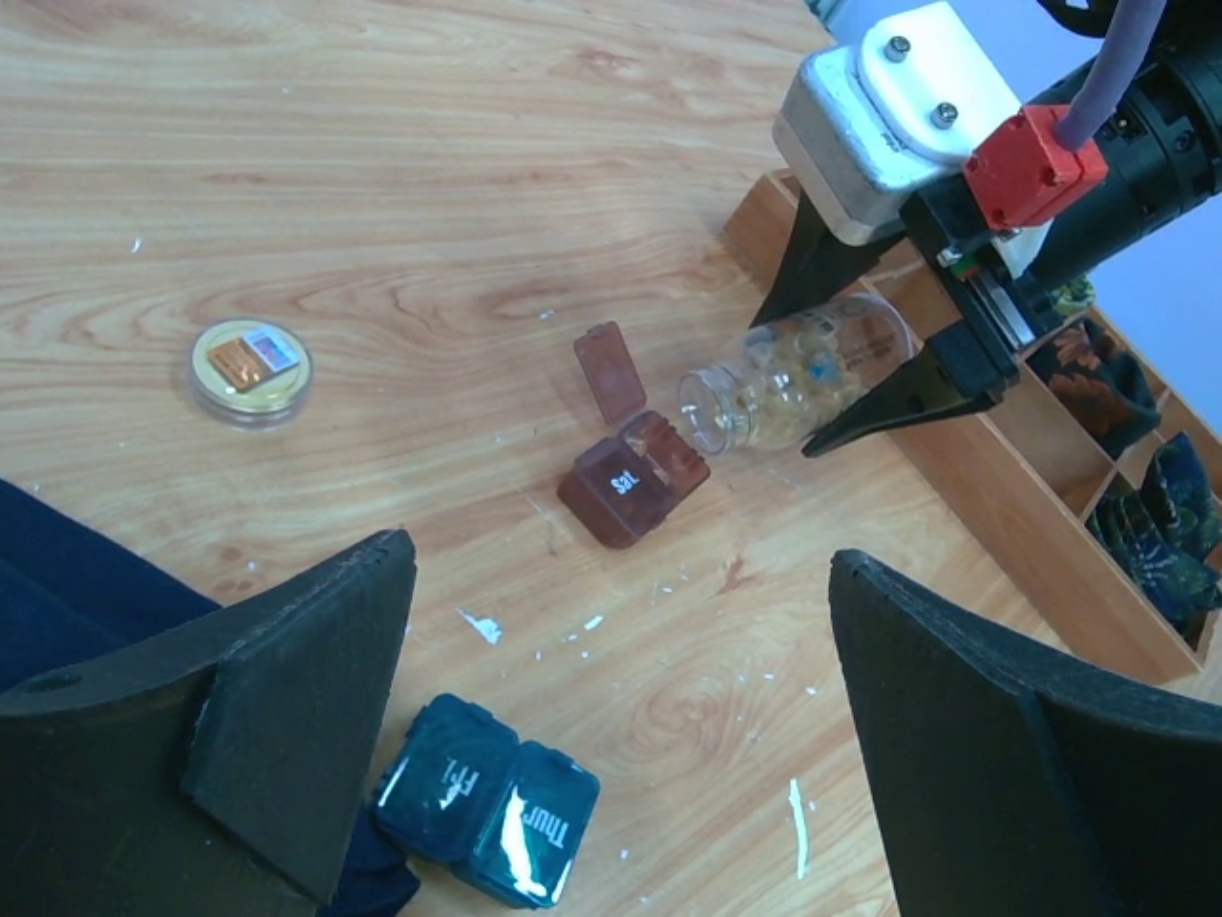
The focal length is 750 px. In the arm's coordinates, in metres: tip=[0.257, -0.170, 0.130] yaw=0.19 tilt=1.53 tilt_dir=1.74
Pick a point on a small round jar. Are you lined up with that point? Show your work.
Small round jar: pixel (273, 402)
Spot straight below the gripper: (479, 707)
Error right in the image ≈ -0.083 m
Error up in the image ≈ 0.091 m
Image right, in the arm's axes = (cos(yaw), sin(yaw)) = (cos(0.19), sin(0.19)) = (0.982, 0.189)
Image up, in the arm's axes = (-sin(yaw), cos(yaw)) = (-0.189, 0.982)
Move = error right · image right + error up · image up = -0.083 · (0.982, 0.189) + 0.091 · (-0.189, 0.982) = (-0.099, 0.074) m
New position = tip + move = (0.257, -0.170) + (-0.099, 0.074) = (0.158, -0.096) m
Length of the move = √((-0.099)² + 0.074²) = 0.124 m
Lined up (within 0.02 m)? 0.124 ≥ 0.02, so no
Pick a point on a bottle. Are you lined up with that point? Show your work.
Bottle: pixel (808, 363)
Spot straight below the gripper: (479, 707)
Error right in the image ≈ 0.097 m
Error up in the image ≈ 0.132 m
Image right, in the arm's axes = (cos(yaw), sin(yaw)) = (cos(0.19), sin(0.19)) = (0.982, 0.189)
Image up, in the arm's axes = (-sin(yaw), cos(yaw)) = (-0.189, 0.982)
Move = error right · image right + error up · image up = 0.097 · (0.982, 0.189) + 0.132 · (-0.189, 0.982) = (0.070, 0.148) m
New position = tip + move = (0.257, -0.170) + (0.070, 0.148) = (0.327, -0.022) m
Length of the move = √(0.070² + 0.148²) = 0.164 m
Lined up (within 0.02 m)? 0.164 ≥ 0.02, so no
